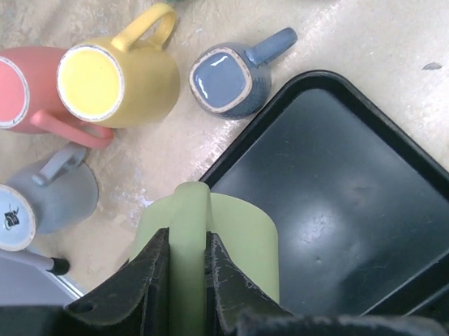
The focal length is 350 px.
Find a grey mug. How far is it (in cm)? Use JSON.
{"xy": [12, 214], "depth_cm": 31.9}
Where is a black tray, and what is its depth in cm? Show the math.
Position in the image: (361, 193)
Edge pixels: (245, 129), (430, 298)
Apparent size = sqrt((430 - 245)^2 + (298 - 129)^2) = 251 px
Actual size ≈ 24.8 cm
Distance from the camera = focal length * actual size / apparent size = 350 * 24.8 / 251 = 34.6 cm
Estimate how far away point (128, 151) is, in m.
0.377
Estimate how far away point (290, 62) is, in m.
0.321
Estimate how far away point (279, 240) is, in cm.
36.6
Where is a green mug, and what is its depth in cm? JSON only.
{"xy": [240, 242], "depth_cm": 16.1}
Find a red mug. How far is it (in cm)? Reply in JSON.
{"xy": [2, 93], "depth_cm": 27.5}
